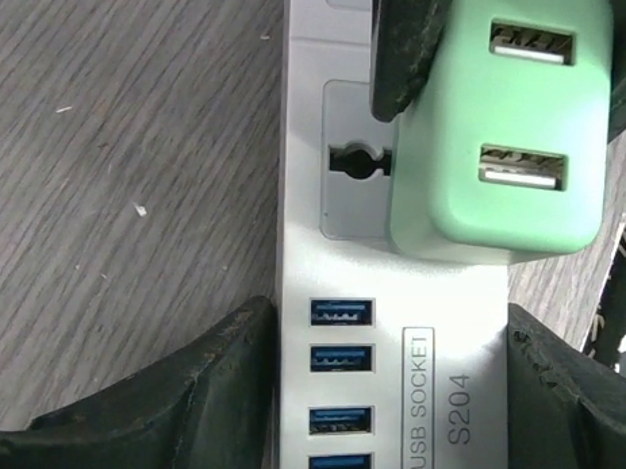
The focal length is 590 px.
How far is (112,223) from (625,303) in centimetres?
14.8

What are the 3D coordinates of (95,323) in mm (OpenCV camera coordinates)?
(-52, 22, 150)

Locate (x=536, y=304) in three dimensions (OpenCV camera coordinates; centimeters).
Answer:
(6.5, 2.1, 16.3)

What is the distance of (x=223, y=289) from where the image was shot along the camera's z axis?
15.5cm

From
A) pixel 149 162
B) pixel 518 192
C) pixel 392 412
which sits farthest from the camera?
pixel 149 162

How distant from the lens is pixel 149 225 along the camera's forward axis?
0.16m

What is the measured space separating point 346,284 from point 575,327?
0.09m

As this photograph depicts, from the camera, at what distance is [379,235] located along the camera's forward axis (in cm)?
11.8

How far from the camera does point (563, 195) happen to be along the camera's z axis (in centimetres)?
7.6

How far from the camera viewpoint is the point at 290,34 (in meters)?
0.12

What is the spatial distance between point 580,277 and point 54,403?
0.14 m

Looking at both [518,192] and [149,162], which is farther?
[149,162]

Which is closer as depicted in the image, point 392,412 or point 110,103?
point 392,412

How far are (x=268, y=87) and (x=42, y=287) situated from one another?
0.256ft

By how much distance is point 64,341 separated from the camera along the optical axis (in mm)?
148

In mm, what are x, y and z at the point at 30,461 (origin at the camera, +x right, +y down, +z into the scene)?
(-23, 18, 50)

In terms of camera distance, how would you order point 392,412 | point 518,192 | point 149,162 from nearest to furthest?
point 518,192, point 392,412, point 149,162

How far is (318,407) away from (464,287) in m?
0.04

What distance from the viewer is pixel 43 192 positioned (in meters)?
0.16

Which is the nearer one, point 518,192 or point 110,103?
point 518,192

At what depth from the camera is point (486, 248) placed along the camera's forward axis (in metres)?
0.08

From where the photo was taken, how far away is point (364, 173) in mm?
122
